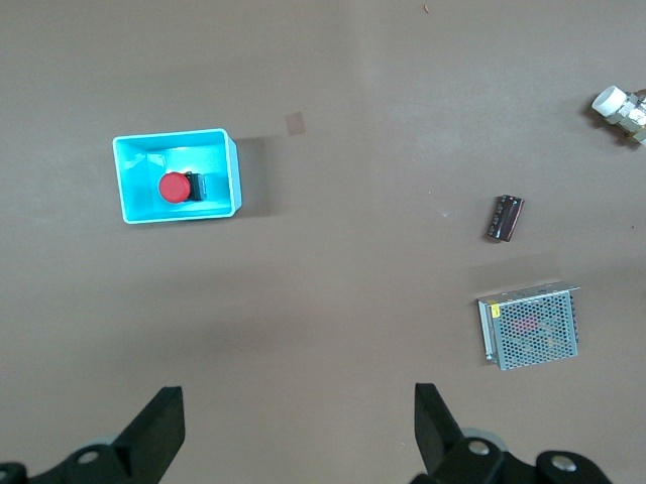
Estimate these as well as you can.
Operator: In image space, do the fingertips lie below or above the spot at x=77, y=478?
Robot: Above.
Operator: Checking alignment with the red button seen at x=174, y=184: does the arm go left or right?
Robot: Left.
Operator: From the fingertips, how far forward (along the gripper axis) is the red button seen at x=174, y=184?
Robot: About 33.2 centimetres.
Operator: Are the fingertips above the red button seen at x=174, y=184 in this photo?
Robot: No.
